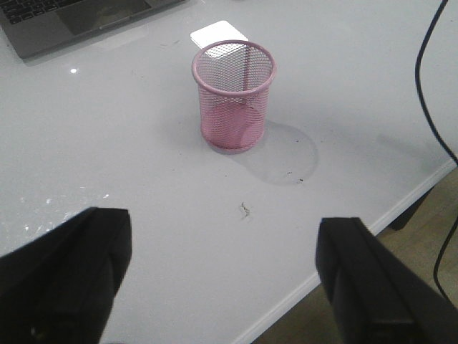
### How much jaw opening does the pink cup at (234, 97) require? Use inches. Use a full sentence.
A gripper closing on the pink cup at (234, 97) needs an opening of about 2.8 in.

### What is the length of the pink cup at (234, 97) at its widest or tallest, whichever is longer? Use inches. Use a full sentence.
The physical length of the pink cup at (234, 97) comes to roughly 5.1 in.

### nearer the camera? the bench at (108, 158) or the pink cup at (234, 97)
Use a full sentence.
Looking at the bench at (108, 158) and the pink cup at (234, 97), what sits nearer the lens is the pink cup.

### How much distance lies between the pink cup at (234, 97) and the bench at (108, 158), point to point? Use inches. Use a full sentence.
The direct distance between the pink cup at (234, 97) and the bench at (108, 158) works out to 6.9 in.

